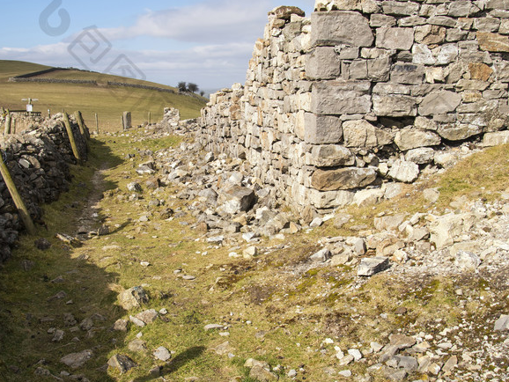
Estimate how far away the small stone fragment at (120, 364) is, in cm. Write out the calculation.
Opposite edges: (114, 354), (135, 367)
Actual size ≈ 28.3 cm
Size in the image = √((135 − 114)² + (367 − 354)²) = 25 px
Focal length ≈ 520 px
Distance from the camera = focal length × actual size ÷ size in the image = 520 × 28.3 ÷ 25 = 588.6 cm
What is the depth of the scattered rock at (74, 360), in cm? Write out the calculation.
Opposite edges: (60, 361), (92, 353)
Actual size ≈ 39.0 cm
Size in the image = √((92 − 60)² + (361 − 353)²) = 33 px
Distance from the camera = focal length × actual size ÷ size in the image = 520 × 39.0 ÷ 33 = 614.5 cm
